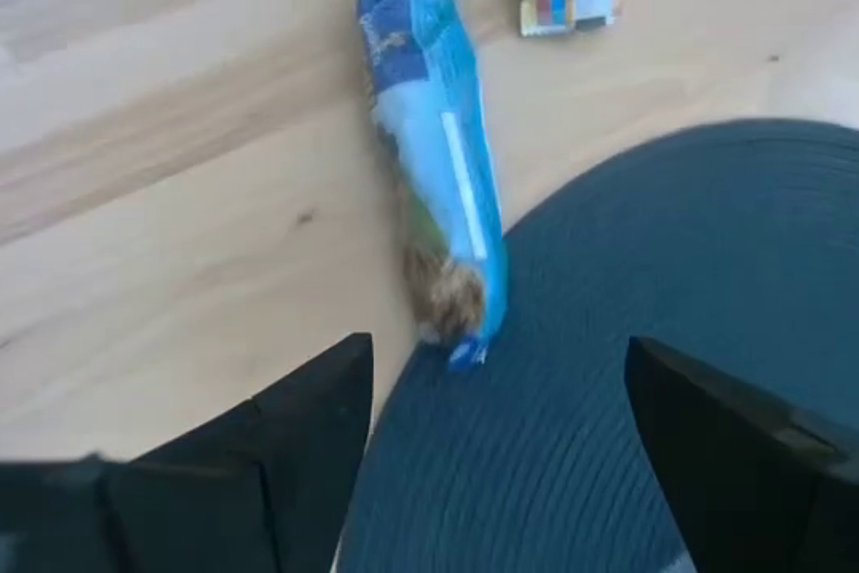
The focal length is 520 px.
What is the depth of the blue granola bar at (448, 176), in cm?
15.8
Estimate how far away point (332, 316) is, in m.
0.168
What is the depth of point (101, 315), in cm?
15.3
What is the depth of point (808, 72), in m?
0.216
